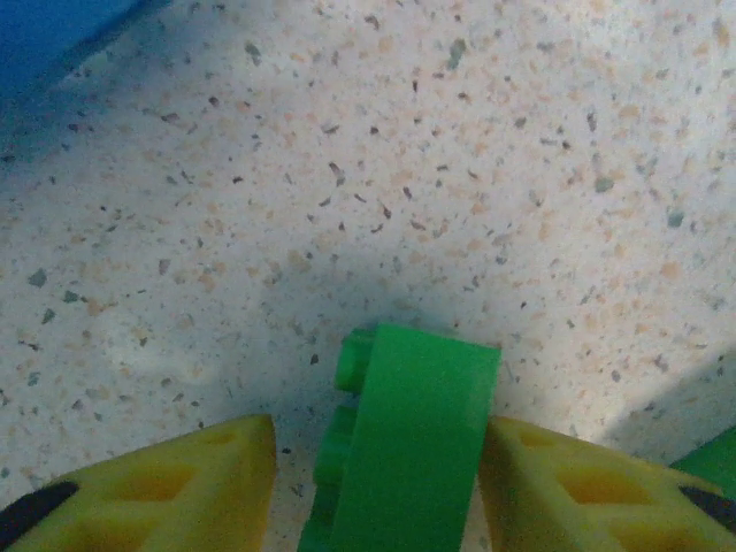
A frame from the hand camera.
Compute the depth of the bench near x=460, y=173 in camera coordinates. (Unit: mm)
That's 100 mm.

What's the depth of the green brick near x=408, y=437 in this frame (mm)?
Estimated at 66 mm.

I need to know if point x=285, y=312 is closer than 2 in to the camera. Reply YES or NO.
NO

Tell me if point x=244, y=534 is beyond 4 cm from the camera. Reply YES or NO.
YES

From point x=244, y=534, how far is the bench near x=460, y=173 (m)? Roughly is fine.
Around 0.08 m.

